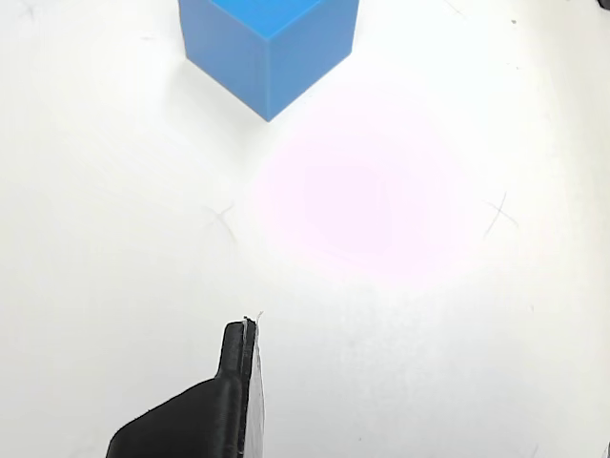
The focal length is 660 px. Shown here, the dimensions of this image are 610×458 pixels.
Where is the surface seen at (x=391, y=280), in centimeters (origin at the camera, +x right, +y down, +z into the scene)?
(2.4, 1.7, 23.1)

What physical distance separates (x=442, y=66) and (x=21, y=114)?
0.183 meters

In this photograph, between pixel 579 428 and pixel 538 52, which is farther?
pixel 538 52

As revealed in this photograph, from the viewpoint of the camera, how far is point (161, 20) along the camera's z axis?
0.894 ft

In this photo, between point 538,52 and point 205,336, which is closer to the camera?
point 205,336

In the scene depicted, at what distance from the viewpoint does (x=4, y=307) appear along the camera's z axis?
0.706 feet

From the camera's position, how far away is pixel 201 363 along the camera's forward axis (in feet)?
0.703

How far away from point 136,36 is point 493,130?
159 millimetres

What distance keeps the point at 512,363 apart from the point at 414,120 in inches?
4.06

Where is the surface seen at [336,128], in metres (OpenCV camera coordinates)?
(0.005, -0.040, 0.254)

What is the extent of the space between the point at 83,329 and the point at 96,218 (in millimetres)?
43

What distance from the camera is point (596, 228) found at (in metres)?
0.245

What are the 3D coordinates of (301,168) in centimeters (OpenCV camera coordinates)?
(-0.8, -2.4, 24.6)

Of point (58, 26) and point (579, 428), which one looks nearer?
point (579, 428)

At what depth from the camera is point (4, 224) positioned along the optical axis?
22.8 centimetres

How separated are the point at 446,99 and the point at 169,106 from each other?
11.3 cm

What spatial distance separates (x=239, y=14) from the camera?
0.211 meters

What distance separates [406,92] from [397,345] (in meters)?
0.106

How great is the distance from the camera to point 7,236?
22.6 cm

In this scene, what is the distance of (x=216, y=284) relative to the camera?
0.226 metres

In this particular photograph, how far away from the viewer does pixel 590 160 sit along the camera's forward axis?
0.848 feet
